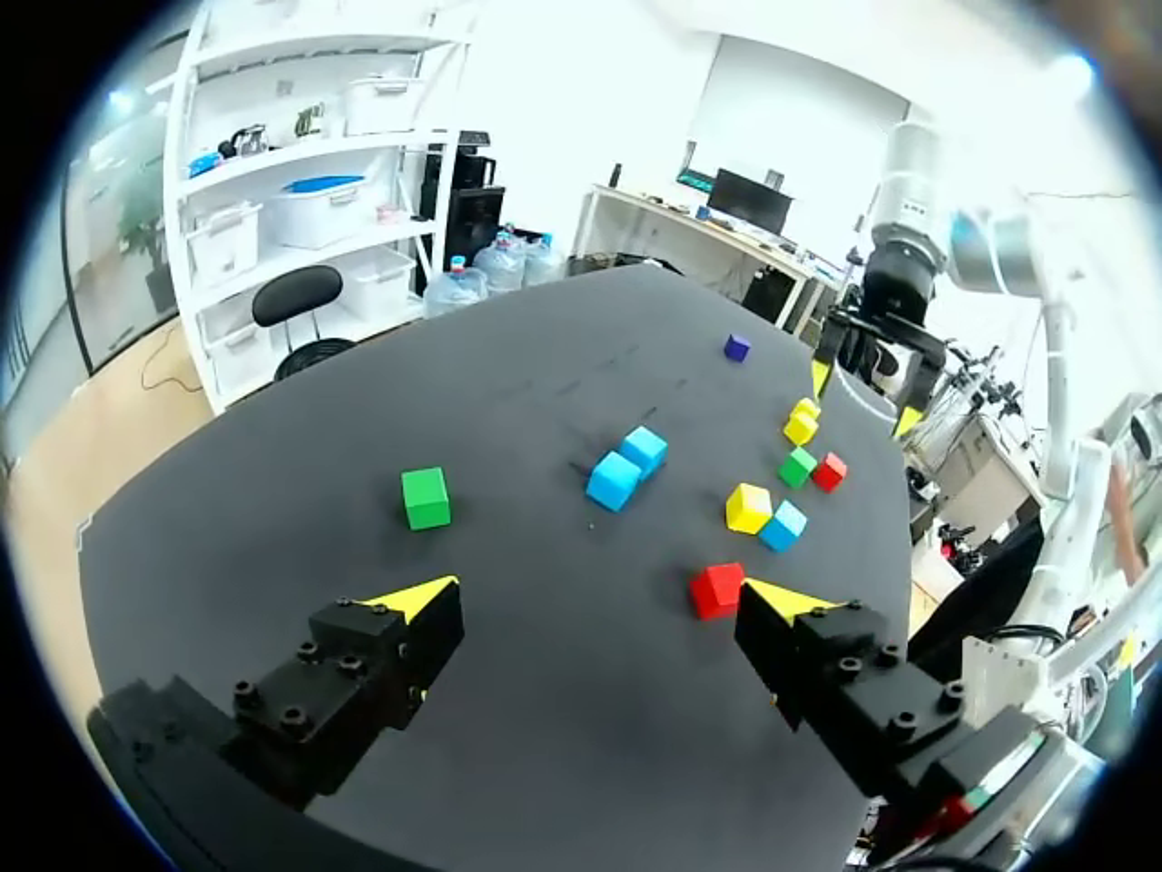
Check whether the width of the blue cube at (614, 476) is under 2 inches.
yep
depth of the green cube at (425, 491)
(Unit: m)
0.240 metres
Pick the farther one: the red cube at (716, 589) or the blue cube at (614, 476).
the blue cube
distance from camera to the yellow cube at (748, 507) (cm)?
30.2 centimetres
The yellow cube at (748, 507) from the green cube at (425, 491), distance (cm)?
25.3 centimetres
